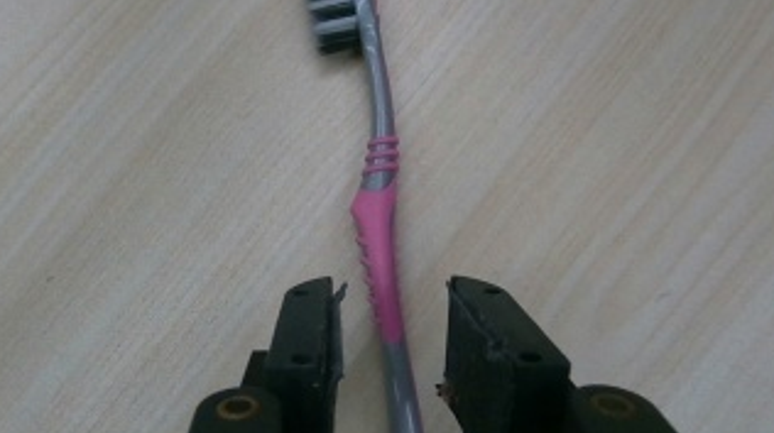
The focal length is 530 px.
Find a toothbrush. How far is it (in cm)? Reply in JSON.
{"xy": [344, 15], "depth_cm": 14.0}
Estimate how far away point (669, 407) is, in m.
0.130
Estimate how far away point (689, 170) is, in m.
0.137
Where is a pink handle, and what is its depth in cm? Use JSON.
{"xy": [373, 201], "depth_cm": 13.1}
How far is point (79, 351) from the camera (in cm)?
13.5
